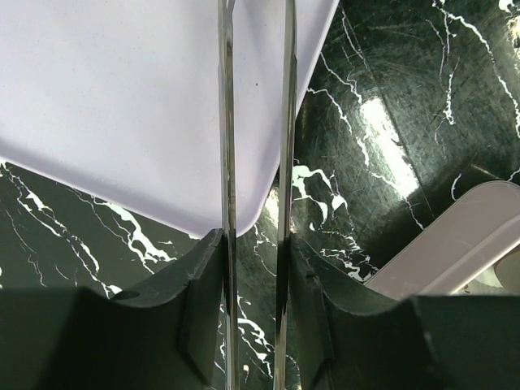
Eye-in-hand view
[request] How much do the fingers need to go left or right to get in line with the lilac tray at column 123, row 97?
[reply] 87 mm to the left to line up with the lilac tray at column 123, row 97.
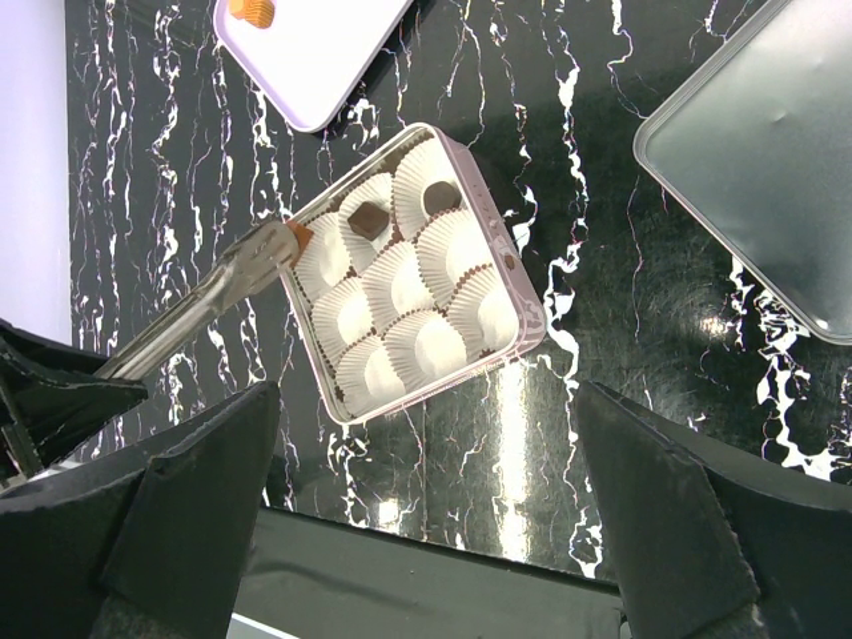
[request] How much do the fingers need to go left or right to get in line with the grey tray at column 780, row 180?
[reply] 215 mm to the right to line up with the grey tray at column 780, row 180.
